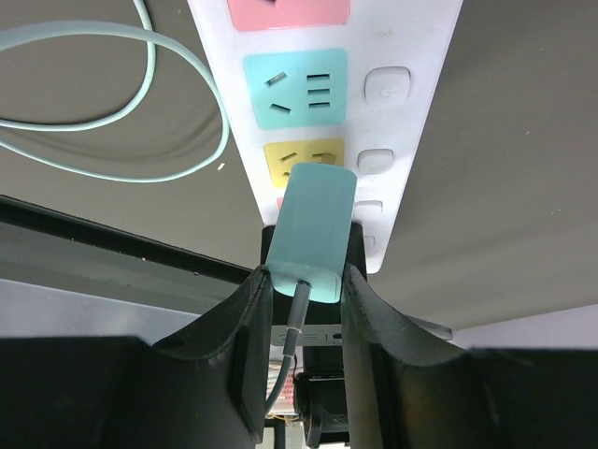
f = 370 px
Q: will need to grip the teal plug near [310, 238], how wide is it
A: 2.6cm
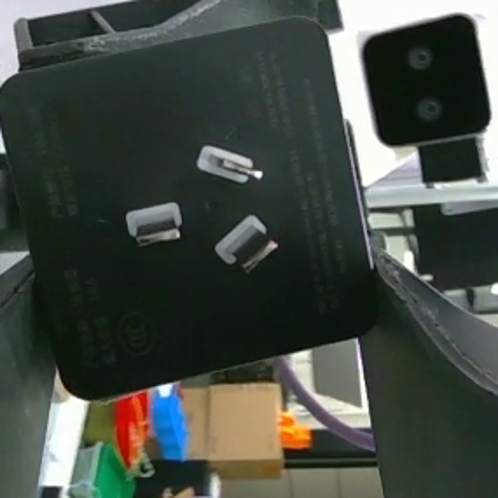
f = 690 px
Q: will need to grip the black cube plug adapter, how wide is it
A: 5.9cm
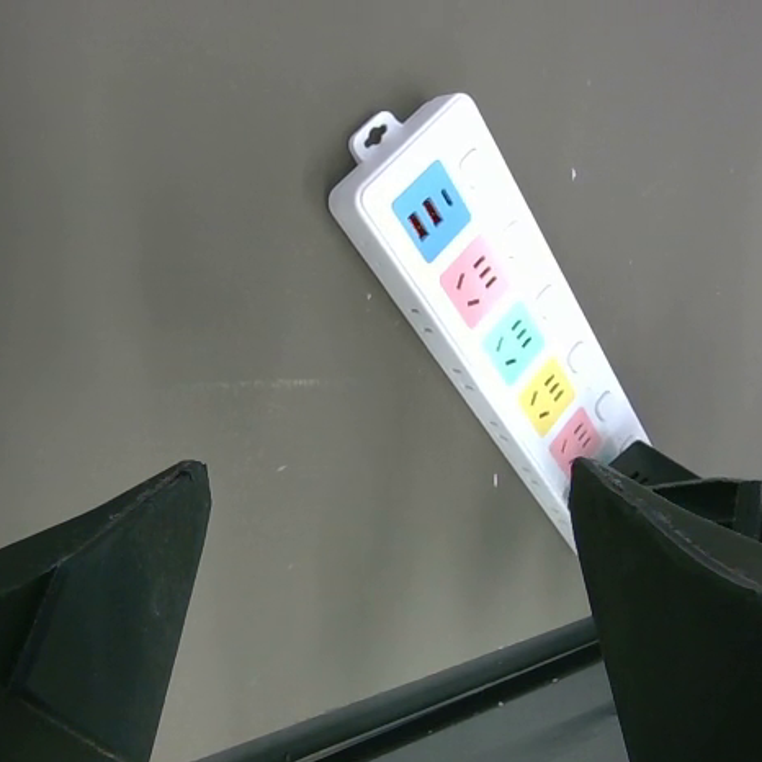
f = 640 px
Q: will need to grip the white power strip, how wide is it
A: 8.3cm
